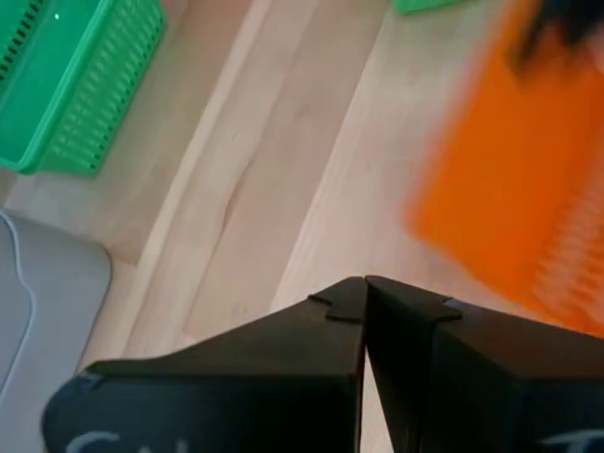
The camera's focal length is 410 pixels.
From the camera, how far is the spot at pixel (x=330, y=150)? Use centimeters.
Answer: 27.0 cm
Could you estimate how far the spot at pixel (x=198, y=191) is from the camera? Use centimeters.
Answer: 27.7 cm
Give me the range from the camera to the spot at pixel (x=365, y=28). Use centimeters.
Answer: 28.2 cm
